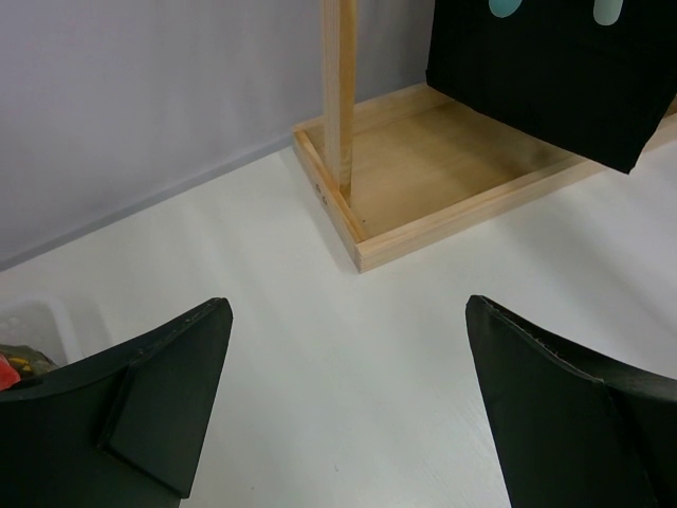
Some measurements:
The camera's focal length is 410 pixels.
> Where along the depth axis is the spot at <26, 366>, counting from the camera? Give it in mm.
In camera coordinates, the spot at <26, 366> has a depth of 331 mm.
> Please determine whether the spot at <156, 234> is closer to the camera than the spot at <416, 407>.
No
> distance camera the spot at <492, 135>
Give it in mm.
The distance between the lens and the spot at <492, 135> is 642 mm.
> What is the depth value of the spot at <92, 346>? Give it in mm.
Relative to the camera, the spot at <92, 346> sits at a depth of 488 mm.
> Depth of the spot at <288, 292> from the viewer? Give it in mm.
Looking through the camera, the spot at <288, 292> is about 519 mm away.
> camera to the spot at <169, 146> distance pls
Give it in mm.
The spot at <169, 146> has a depth from the camera of 570 mm.
